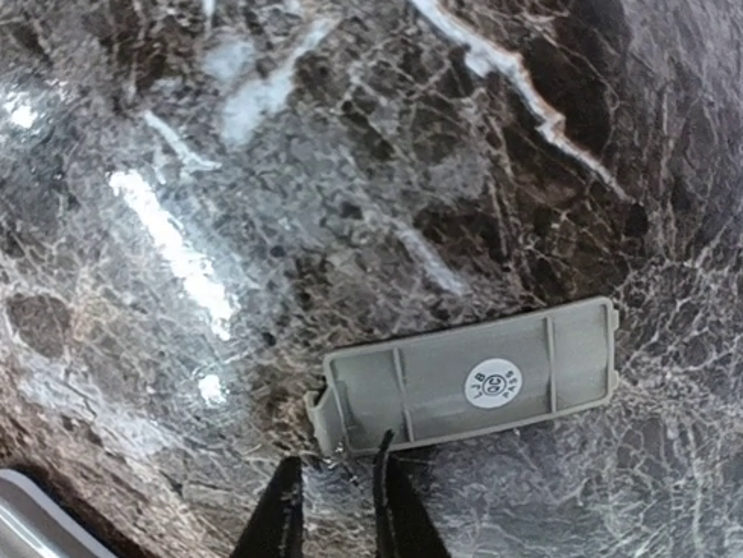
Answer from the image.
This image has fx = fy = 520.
the grey plastic cover at (535,367) position wrt fingertips	Right by 0.037 meters, up by 0.022 meters, forward by 0.007 meters.
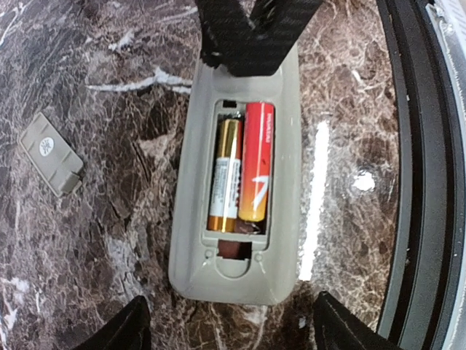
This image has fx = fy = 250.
the slim red cylindrical battery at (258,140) position wrt fingertips	Right by 0.009 meters, up by 0.063 meters, forward by 0.024 meters.
